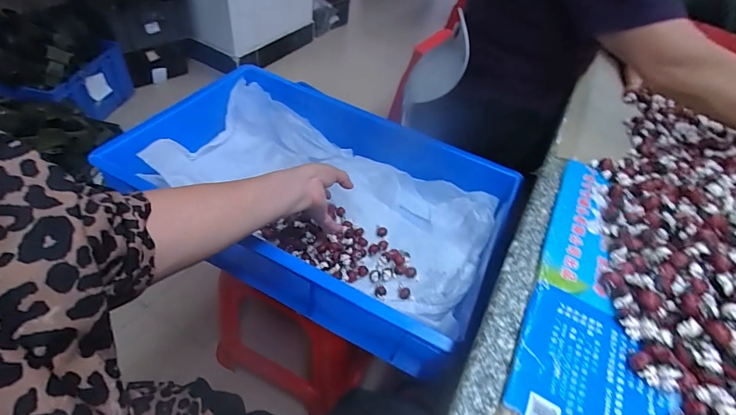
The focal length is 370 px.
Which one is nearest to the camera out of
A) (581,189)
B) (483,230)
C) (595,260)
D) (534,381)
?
(534,381)

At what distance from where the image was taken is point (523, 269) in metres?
0.417

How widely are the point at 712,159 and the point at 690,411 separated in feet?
1.362

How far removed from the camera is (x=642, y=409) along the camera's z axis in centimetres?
32.1

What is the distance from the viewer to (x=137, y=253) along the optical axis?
1.045 feet

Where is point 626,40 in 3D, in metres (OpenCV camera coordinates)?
(0.394, -0.255, 0.566)

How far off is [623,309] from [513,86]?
542 millimetres

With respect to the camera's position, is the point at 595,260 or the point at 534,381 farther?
the point at 595,260

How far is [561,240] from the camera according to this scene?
1.454 feet

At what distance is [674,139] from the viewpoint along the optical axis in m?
0.596

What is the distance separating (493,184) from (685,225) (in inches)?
13.61

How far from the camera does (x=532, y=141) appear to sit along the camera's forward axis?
2.750 ft

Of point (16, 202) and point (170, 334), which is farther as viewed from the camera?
point (170, 334)

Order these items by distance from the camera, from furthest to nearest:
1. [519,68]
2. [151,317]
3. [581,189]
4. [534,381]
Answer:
1. [151,317]
2. [519,68]
3. [581,189]
4. [534,381]

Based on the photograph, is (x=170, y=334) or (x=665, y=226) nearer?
(x=665, y=226)

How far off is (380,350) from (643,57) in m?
0.612

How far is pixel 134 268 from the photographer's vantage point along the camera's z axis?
0.317 m

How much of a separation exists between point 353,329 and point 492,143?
547 mm

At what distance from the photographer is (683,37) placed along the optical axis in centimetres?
52.6

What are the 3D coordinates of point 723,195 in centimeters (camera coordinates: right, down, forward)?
(43.0, -1.5, 44.8)

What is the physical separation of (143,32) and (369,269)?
1996 mm

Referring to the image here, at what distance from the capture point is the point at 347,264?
2.160 feet

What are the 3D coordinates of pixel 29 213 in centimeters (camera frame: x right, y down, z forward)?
(-20.0, 0.3, 22.0)
